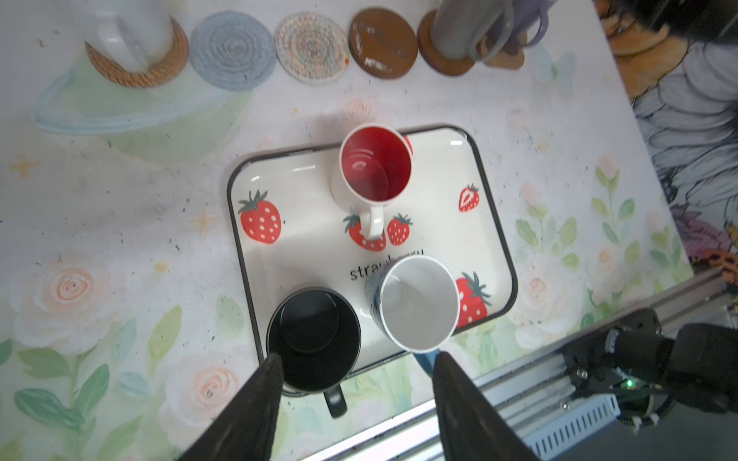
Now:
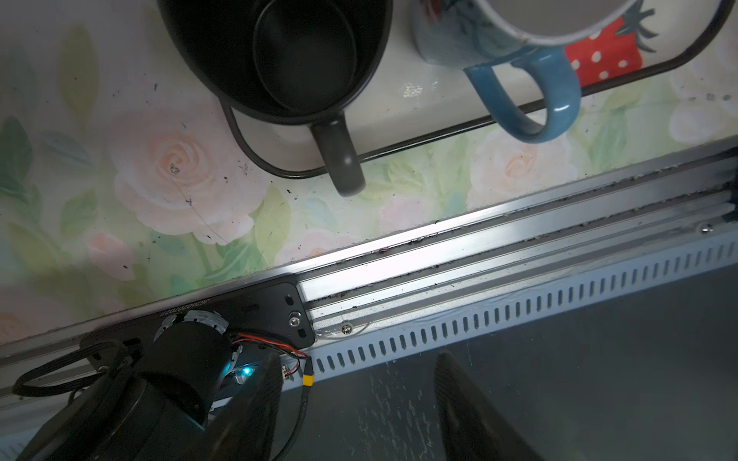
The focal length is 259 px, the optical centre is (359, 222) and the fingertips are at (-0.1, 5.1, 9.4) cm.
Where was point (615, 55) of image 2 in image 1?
[474, 307]
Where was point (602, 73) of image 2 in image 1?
[469, 318]
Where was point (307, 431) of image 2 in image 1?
out of view
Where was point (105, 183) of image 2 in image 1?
[153, 410]
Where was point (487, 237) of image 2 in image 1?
[429, 426]
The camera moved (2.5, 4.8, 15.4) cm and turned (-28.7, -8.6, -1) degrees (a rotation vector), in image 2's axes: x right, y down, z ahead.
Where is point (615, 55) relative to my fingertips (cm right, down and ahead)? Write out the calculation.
In image 1: (474, 307)
Lens distortion: small, but non-square pixels can throw off triangulation
Estimated depth ≈ 19.0 cm
Right of the camera ≈ 18.9 cm
Down from the camera ≈ -11.4 cm
Offset = (right, down, depth) − fingertips = (18.9, -11.4, 19.0) − (-0.1, 5.1, 9.4) = (19.0, -16.5, 9.6) cm
If I closed now, would that point be between the fingertips? no
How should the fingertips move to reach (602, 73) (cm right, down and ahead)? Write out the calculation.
In image 1: (469, 318)
Lens distortion: small, but non-square pixels can throw off triangulation
Estimated depth ≈ 19.1 cm
Right of the camera ≈ 18.0 cm
Down from the camera ≈ -10.2 cm
Offset = (right, down, depth) − fingertips = (18.0, -10.2, 19.1) − (-0.1, 5.1, 9.4) = (18.1, -15.3, 9.7) cm
If I closed now, would that point be between the fingertips? no
